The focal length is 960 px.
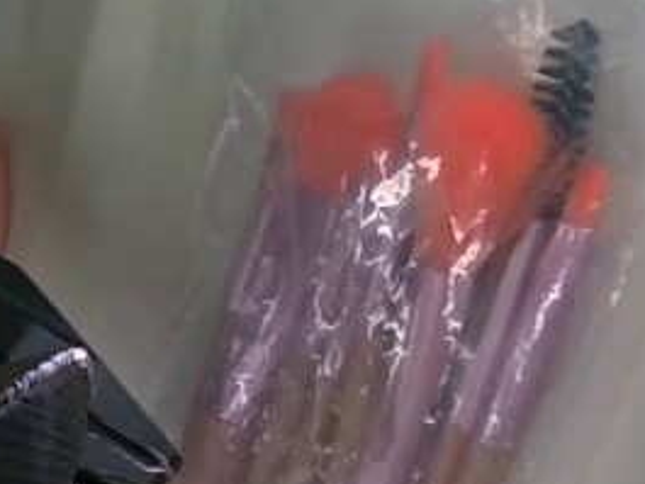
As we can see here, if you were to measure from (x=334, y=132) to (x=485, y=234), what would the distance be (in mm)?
33

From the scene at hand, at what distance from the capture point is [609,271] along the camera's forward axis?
11.4cm

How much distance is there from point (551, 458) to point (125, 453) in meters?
0.063

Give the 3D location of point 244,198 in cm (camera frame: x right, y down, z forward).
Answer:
(-1.3, -0.7, 16.5)

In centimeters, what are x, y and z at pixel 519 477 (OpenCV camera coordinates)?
(2.5, 3.0, 12.0)

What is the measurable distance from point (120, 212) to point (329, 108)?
2.52 inches

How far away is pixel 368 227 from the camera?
14.2cm

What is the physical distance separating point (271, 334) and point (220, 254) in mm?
21

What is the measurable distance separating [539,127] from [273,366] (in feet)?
0.194

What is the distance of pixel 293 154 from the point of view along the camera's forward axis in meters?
0.156

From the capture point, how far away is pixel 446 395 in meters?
0.129

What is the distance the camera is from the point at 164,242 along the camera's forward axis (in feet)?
0.595

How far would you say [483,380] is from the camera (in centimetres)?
12.5

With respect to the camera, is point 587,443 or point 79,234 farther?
point 79,234

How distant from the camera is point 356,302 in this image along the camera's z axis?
14.2cm

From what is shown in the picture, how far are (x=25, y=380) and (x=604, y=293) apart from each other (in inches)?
2.67

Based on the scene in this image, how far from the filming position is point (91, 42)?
21.1 cm

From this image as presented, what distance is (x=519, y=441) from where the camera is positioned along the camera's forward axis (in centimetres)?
12.1

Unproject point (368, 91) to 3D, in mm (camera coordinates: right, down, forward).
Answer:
(7, -22, 142)
